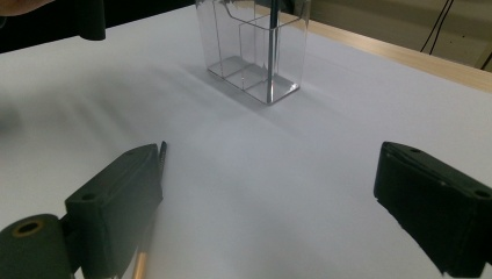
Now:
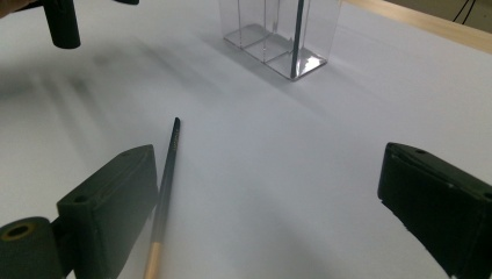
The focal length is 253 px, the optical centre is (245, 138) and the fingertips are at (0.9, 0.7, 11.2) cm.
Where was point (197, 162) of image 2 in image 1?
[182, 179]
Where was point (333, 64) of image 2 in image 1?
[305, 89]
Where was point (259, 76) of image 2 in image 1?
[239, 102]
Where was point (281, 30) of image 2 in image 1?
[259, 61]
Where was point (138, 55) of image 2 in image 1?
[131, 85]
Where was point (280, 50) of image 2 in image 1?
[257, 79]
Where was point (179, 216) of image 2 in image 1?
[165, 228]
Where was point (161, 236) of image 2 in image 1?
[148, 246]
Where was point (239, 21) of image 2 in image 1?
[219, 53]
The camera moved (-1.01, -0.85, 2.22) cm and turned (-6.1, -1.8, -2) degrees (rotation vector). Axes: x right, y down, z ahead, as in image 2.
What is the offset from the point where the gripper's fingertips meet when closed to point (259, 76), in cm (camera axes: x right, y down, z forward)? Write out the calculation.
In image 1: (239, 102)
Lens distortion: small
With the camera's turn undone = (239, 102) rotated by (6.1, 1.8, 2) degrees = (249, 74)
Shift in x = 249 - 259 = -10 px
Pixels from centre = 249 - 245 = 4 px
Depth = (focal length * move right - pixels from centre * move ahead) / shift = (253 * (-1.01) - 4 * 2.22) / (-10) = (-255.53 - 8.88) / (-10) = -264.41 / (-10) = 26.4 cm
Right of the camera = (x - centre x) * depth / focal length = (259 - 245) * 26.4 / 253 = 1.5 cm
Down from the camera = (y - centre y) * depth / focal length = (76 - 138) * 26.4 / 253 = -6.5 cm
Offset = (right, down, depth) - fingertips = (1.5, -6.5, 26.4) - (0.9, 0.7, 11.2) = (0.6, -7.2, 15.2) cm
Between the fingers? no
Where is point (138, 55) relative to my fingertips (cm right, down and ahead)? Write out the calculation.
In image 1: (131, 85)
Lens distortion: small
With the camera's turn undone = (131, 85) rotated by (6.1, 1.8, 2) degrees = (140, 53)
Shift in x = 140 - 138 = 2 px, too small to triangulate
Depth ~ 30.3 cm
Right of the camera ~ -12.9 cm
Down from the camera ~ -10.1 cm
Offset = (right, down, depth) - fingertips = (-12.9, -10.1, 30.3) - (0.9, 0.7, 11.2) = (-13.8, -10.8, 19.1) cm
Between the fingers? no
